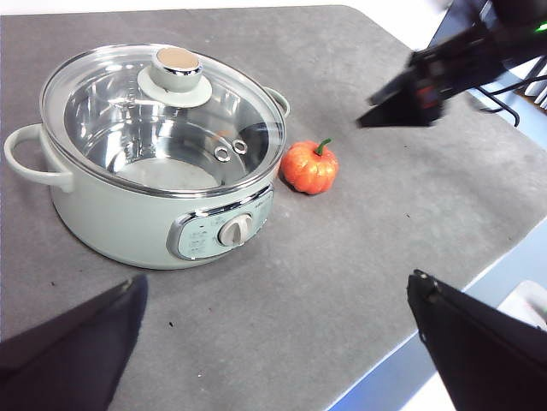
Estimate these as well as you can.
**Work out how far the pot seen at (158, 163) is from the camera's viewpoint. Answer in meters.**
Approx. 0.52 m

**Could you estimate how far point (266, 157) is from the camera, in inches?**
Approx. 16 in

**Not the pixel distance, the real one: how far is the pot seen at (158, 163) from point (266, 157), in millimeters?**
Approx. 180 mm

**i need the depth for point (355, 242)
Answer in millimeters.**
Approx. 544 mm

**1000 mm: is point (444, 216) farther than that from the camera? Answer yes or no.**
No

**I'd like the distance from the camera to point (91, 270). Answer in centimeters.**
Approx. 41 cm

